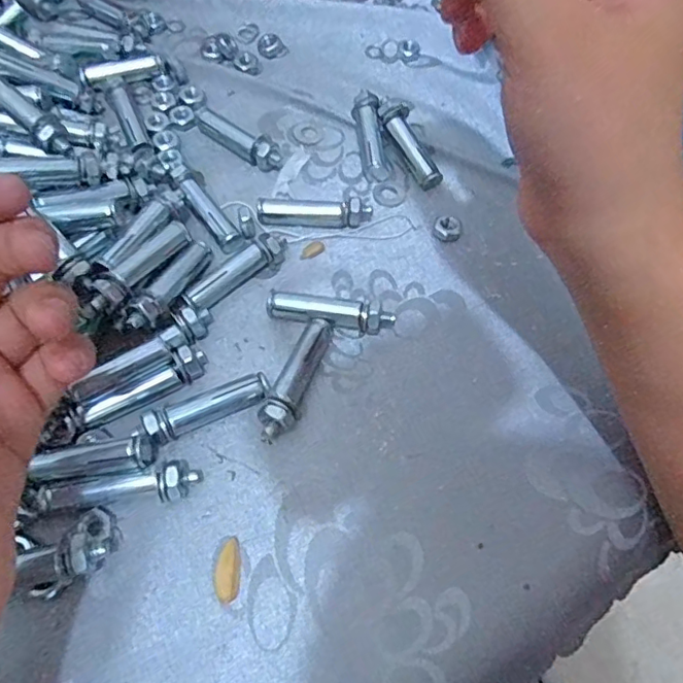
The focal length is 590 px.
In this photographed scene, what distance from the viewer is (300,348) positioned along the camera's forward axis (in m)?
0.245

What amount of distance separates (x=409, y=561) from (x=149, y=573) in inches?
3.73

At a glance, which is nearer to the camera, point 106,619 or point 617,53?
point 617,53

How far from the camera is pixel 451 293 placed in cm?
27.8

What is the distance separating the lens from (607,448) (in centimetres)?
24.5

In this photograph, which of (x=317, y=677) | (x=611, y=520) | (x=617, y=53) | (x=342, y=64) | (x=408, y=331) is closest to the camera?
(x=617, y=53)

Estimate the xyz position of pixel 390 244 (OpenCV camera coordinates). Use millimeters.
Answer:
(24, -48, 288)

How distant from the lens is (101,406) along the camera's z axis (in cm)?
23.6

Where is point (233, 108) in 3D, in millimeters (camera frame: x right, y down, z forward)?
(-60, -128, 324)

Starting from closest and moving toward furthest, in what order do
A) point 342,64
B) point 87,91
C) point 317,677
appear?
point 317,677, point 87,91, point 342,64

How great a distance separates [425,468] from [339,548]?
4.7 centimetres

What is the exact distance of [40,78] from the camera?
0.299 metres

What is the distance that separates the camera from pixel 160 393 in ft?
0.805

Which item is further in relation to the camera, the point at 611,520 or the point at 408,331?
the point at 408,331

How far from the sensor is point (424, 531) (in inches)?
8.88

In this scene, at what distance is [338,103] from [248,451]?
0.206m

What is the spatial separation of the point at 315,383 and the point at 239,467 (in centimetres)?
4.7

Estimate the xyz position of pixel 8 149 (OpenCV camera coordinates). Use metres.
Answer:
(-0.152, -0.087, 0.269)

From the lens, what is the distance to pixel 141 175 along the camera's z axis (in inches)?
11.28

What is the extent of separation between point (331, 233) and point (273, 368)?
0.077 meters

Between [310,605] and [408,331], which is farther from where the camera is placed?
[408,331]

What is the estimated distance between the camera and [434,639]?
0.208 metres

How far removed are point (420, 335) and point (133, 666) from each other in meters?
0.169
